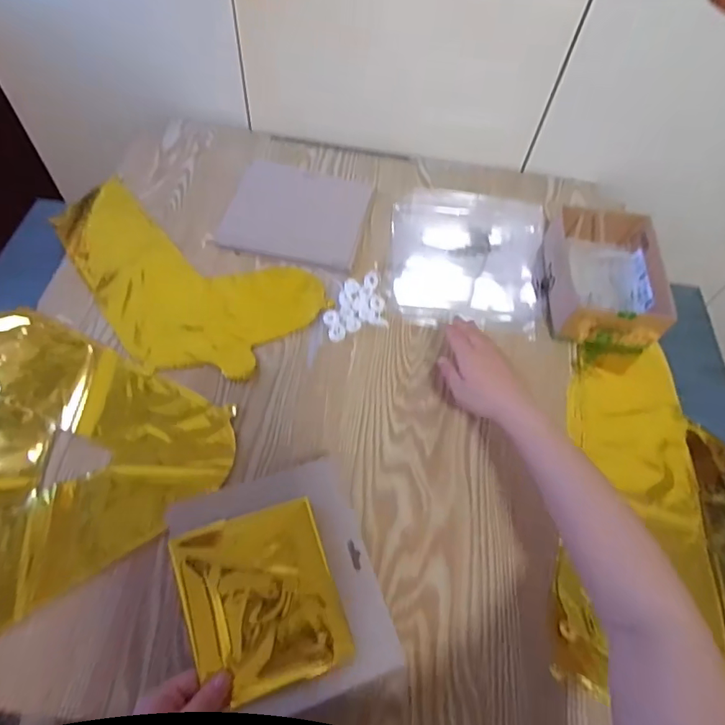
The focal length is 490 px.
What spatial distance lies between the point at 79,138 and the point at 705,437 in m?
1.33

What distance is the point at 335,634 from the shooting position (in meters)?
0.43

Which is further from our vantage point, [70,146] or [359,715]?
[70,146]

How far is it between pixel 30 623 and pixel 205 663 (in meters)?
0.17

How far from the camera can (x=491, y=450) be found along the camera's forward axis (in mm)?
570

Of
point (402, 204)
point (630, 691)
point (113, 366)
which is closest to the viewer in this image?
point (630, 691)

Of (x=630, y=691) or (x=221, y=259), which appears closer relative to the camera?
(x=630, y=691)

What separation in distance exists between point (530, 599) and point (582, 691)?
84mm

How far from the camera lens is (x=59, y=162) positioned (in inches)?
41.25

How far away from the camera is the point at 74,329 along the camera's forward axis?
1.986 feet

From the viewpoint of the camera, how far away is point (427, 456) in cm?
55.9

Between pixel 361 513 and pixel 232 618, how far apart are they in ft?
0.53

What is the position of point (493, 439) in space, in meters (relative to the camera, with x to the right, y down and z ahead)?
(0.153, 0.090, 0.577)

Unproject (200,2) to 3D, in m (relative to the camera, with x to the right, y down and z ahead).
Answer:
(-0.414, -0.918, 1.252)

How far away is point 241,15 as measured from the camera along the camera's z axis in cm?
68.0

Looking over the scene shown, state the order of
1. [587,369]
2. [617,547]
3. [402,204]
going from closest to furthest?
[617,547], [587,369], [402,204]

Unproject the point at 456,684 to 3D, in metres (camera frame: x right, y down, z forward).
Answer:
(0.085, 0.293, 0.449)

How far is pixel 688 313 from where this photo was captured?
746 millimetres

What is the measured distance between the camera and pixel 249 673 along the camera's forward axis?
408mm

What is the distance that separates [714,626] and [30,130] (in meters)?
1.33

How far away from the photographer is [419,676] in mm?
449

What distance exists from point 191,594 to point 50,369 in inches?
13.01
